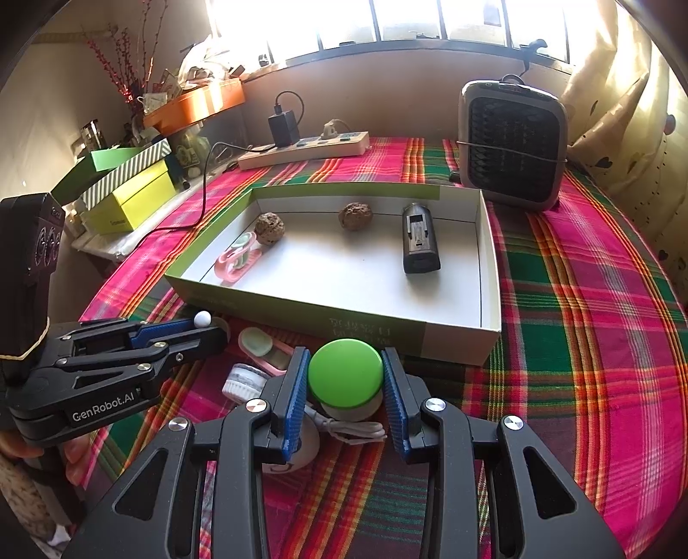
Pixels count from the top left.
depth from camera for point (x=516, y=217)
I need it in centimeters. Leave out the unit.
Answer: 21.7
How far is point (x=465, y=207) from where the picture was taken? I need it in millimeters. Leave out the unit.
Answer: 208
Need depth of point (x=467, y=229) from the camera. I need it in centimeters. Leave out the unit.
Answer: 21.1
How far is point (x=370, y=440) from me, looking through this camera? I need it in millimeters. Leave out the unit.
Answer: 113
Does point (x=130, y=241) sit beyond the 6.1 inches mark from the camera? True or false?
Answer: true
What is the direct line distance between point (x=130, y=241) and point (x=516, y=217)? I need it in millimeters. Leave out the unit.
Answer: 585
